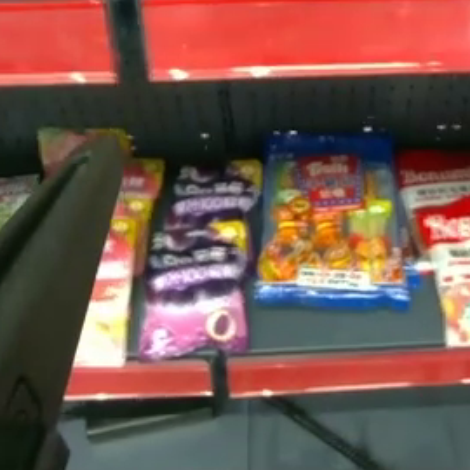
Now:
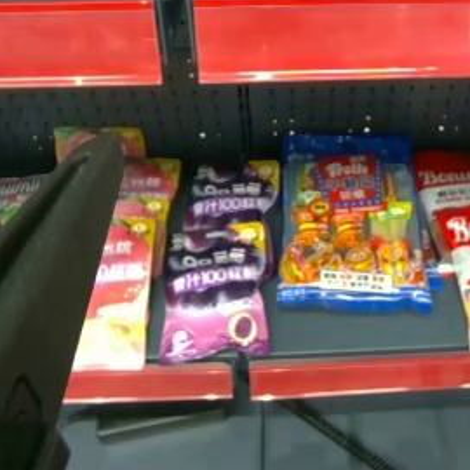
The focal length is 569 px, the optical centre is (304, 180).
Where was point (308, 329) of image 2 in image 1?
[287, 327]
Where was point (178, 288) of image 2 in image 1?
[159, 286]
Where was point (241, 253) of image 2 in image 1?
[221, 251]
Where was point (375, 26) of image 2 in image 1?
[322, 25]
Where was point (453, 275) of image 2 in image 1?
[431, 273]
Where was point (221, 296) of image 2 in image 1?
[201, 294]
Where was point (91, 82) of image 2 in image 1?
[51, 82]
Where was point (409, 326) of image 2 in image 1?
[386, 323]
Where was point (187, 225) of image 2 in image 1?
[168, 224]
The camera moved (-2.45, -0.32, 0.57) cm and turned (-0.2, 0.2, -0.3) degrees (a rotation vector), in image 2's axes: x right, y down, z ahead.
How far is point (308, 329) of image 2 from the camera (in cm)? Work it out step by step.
Same point in image 1: (287, 327)
Lens distortion: small
With the camera's turn undone = (287, 327) rotated by (0.2, -0.2, 0.3) degrees = (284, 325)
Disparity in x = 284 − 308 = -24 px
Pixels from centre = 284 − 304 = -20 px
Depth = (focal length × move right − pixels from centre × move ahead) / disparity = (569 × (-2.45) − (-20) × 0.57) / (-24) = (-1394.05 − (-11.4)) / (-24) = -1382.65 / (-24) = 57.6 cm
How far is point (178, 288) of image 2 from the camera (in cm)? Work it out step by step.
Same point in image 1: (159, 286)
Lens distortion: small
With the camera's turn undone = (159, 286) rotated by (0.2, -0.2, 0.3) degrees = (156, 283)
Disparity in x = 156 − 178 = -22 px
Pixels from centre = 156 − 304 = -148 px
Depth = (focal length × move right − pixels from centre × move ahead) / disparity = (569 × (-2.45) − (-148) × 0.57) / (-22) = (-1394.05 − (-84.36)) / (-22) = -1309.69 / (-22) = 59.5 cm
